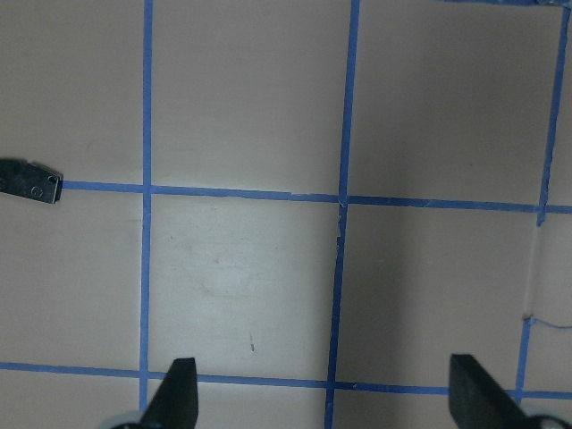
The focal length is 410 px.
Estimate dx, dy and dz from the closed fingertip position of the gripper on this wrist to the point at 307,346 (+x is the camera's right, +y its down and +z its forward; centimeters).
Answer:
(1.1, 11.0, 36.3)

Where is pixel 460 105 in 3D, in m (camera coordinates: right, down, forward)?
(0.201, -0.127, 0.487)

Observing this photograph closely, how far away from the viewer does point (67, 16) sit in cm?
47.8

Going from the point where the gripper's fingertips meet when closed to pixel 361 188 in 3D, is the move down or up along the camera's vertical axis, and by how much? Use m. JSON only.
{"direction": "up", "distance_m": 0.089}

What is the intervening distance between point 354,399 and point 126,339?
0.988ft

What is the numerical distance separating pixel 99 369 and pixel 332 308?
1.011ft

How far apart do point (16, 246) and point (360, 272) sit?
0.43m

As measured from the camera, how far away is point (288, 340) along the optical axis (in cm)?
52.3

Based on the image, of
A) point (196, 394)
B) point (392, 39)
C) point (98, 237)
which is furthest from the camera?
point (98, 237)

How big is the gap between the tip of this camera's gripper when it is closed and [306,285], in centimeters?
35.6

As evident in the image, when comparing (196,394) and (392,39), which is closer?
(196,394)

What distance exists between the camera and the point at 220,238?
1.668ft

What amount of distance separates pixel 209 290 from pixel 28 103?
0.31 meters

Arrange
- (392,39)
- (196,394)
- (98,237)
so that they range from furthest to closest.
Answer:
(98,237) → (392,39) → (196,394)

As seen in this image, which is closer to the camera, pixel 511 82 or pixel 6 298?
pixel 511 82

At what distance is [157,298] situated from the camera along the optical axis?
518 mm

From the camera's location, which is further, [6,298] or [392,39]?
[6,298]

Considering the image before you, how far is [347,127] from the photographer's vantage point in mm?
491

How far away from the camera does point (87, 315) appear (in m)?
0.52

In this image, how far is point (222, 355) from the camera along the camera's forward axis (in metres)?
0.53

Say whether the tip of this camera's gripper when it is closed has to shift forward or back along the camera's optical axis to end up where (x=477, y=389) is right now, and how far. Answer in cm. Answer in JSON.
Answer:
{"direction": "back", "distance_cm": 3.8}

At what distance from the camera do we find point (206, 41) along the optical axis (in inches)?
18.92

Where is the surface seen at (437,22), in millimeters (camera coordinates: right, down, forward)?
(170, -220, 475)

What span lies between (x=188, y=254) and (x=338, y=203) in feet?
0.64

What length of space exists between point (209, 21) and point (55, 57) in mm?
187

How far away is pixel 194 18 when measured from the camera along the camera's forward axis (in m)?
0.48

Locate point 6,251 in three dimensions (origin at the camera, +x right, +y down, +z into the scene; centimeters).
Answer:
(-35.2, 4.7, 51.2)
